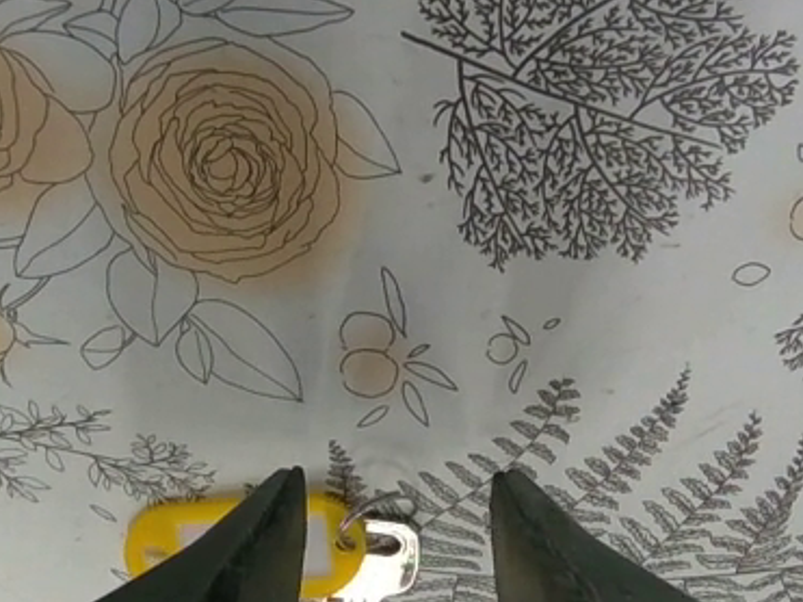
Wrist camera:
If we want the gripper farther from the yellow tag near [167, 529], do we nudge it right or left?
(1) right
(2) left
1
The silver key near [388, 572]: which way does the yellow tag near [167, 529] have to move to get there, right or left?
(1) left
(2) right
2
